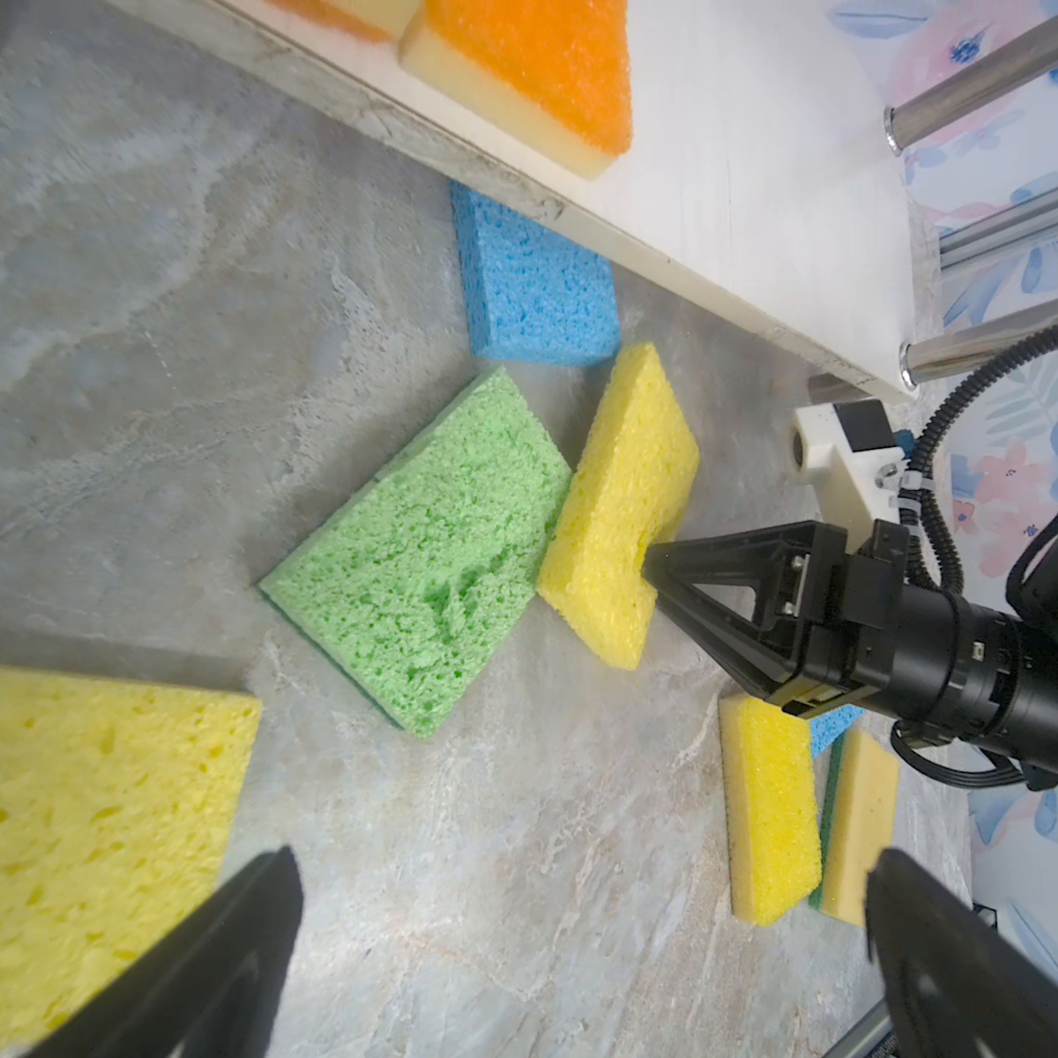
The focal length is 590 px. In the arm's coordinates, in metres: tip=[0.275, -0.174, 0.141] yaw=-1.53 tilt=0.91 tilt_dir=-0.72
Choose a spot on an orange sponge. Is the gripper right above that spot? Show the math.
Orange sponge: pixel (533, 60)
Going straight down, the gripper lands at: (303, 761)
Gap right in the picture ≈ 0.023 m
Gap up in the picture ≈ 0.186 m
Picture right, in the arm's axes = (cos(yaw), sin(yaw)) = (cos(-1.53), sin(-1.53)) = (0.041, -0.999)
Picture up, in the arm's axes = (-sin(yaw), cos(yaw)) = (0.999, 0.041)
Move = gap right × picture right + gap up × picture up = 0.023 × (0.041, -0.999) + 0.186 × (0.999, 0.041) = (0.187, -0.015) m
New position = tip + move = (0.275, -0.174) + (0.187, -0.015) = (0.462, -0.189) m
Length of the move = √(0.187² + (-0.015)²) = 0.188 m
Lined up (within 0.02 m)? 0.188 ≥ 0.02, so no
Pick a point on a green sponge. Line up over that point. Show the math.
Green sponge: pixel (410, 582)
Going straight down, the gripper lands at: (303, 761)
Gap right in the picture ≈ 0.025 m
Gap up in the picture ≈ 0.054 m
Picture right, in the arm's axes = (cos(yaw), sin(yaw)) = (cos(-1.53), sin(-1.53)) = (0.041, -0.999)
Picture up, in the arm's axes = (-sin(yaw), cos(yaw)) = (0.999, 0.041)
Move = gap right × picture right + gap up × picture up = 0.025 × (0.041, -0.999) + 0.054 × (0.999, 0.041) = (0.055, -0.023) m
New position = tip + move = (0.275, -0.174) + (0.055, -0.023) = (0.330, -0.197) m
Length of the move = √(0.055² + (-0.023)²) = 0.060 m
Lined up before the move (within 0.02 m)? 0.060 ≥ 0.02, so no
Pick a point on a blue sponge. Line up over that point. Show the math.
Blue sponge: pixel (539, 288)
Going straight down, the gripper lands at: (303, 761)
Gap right in the picture ≈ 0.079 m
Gap up in the picture ≈ 0.173 m
Picture right, in the arm's axes = (cos(yaw), sin(yaw)) = (cos(-1.53), sin(-1.53)) = (0.041, -0.999)
Picture up, in the arm's axes = (-sin(yaw), cos(yaw)) = (0.999, 0.041)
Move = gap right × picture right + gap up × picture up = 0.079 × (0.041, -0.999) + 0.173 × (0.999, 0.041) = (0.176, -0.072) m
New position = tip + move = (0.275, -0.174) + (0.176, -0.072) = (0.451, -0.246) m
Length of the move = √(0.176² + (-0.072)²) = 0.190 m
Lined up before the move (within 0.02 m)? 0.190 ≥ 0.02, so no
